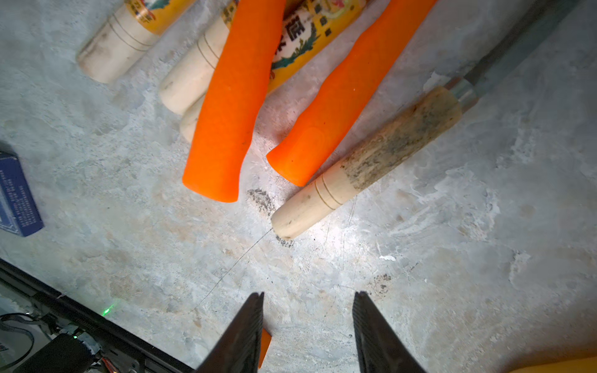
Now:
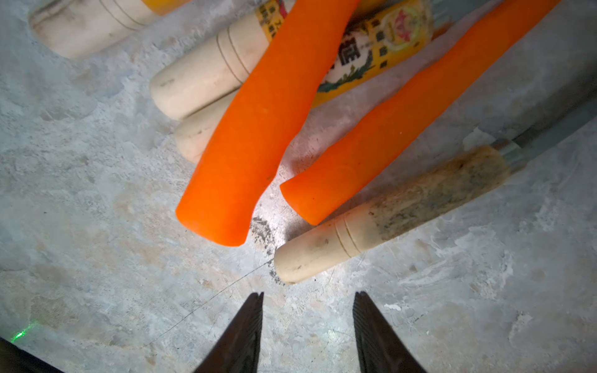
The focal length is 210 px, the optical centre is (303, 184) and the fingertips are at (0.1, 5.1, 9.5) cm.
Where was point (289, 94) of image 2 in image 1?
[245, 72]
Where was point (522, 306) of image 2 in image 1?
[517, 245]
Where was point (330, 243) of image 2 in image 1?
[312, 198]
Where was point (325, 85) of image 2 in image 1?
[282, 60]
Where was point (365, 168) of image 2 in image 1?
[331, 127]
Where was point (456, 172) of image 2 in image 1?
[411, 116]
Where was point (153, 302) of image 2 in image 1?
[192, 272]
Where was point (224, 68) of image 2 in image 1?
[205, 65]
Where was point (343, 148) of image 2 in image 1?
[309, 113]
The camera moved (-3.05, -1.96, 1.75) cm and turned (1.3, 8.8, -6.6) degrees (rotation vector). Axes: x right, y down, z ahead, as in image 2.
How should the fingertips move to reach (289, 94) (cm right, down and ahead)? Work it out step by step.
In image 1: (245, 72)
Lens distortion: small
With the camera's turn undone = (245, 72) rotated by (-1.3, -8.8, 6.6) degrees = (223, 64)
Disparity in x = 223 − 289 = -66 px
Pixels from centre = 223 − 303 = -80 px
Depth = (focal length × move right − pixels from centre × move ahead) ÷ disparity = (210 × (-3.05) − (-80) × 1.75) ÷ (-66) = (-640.5 − (-140)) ÷ (-66) = -500.5 ÷ (-66) = 7.6 cm
Right of the camera ≈ -0.5 cm
Down from the camera ≈ -3.0 cm
Offset = (right, down, depth) − fingertips = (-0.5, -3.0, 7.6) − (0.1, 5.1, 9.5) = (-0.6, -8.1, -1.9) cm
Between the fingers? no
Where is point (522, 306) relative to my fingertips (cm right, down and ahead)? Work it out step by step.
In image 1: (517, 245)
Lens distortion: small
With the camera's turn undone = (517, 245) rotated by (-1.3, -8.8, 6.6) degrees = (454, 262)
Disparity in x = 454 − 522 = -68 px
Pixels from centre = 454 − 303 = 151 px
Depth = (focal length × move right − pixels from centre × move ahead) ÷ disparity = (210 × (-3.05) − 151 × 1.75) ÷ (-68) = (-640.5 − 264.25) ÷ (-68) = -904.75 ÷ (-68) = 13.3 cm
Right of the camera ≈ 13.9 cm
Down from the camera ≈ 7.3 cm
Offset = (right, down, depth) − fingertips = (13.9, 7.3, 13.3) − (0.1, 5.1, 9.5) = (13.8, 2.2, 3.8) cm
Between the fingers? no
